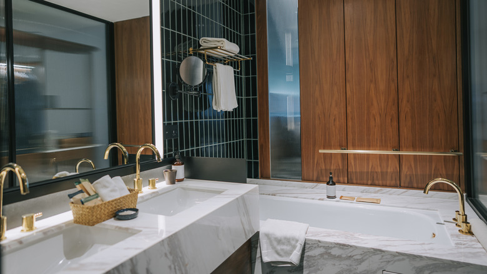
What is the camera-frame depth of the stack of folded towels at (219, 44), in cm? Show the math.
Opposite edges: (199, 40), (239, 47)
True size across the view ≈ 32.7 cm
Size in the image = √((239 - 199)² + (47 - 40)²) = 41 px
Focal length ≈ 310 px
Depth = focal length · true size / size in the image = 310 · 32.7 / 41 = 247.2 cm
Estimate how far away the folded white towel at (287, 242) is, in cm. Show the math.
Opposite edges: (259, 240), (305, 240)
True size across the view ≈ 26.9 cm
Size in the image = 305 - 259 = 46 px
Depth = focal length · true size / size in the image = 310 · 26.9 / 46 = 181.3 cm
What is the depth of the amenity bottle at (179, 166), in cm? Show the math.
Opposite edges: (177, 151), (178, 181)
True size across the view ≈ 18.9 cm
Size in the image = √((178 - 177)² + (181 - 151)²) = 30 px
Depth = focal length · true size / size in the image = 310 · 18.9 / 30 = 195.3 cm
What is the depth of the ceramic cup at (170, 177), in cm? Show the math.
Opposite edges: (169, 169), (169, 184)
True size across the view ≈ 9.3 cm
Size in the image = 184 - 169 = 15 px
Depth = focal length · true size / size in the image = 310 · 9.3 / 15 = 192.2 cm
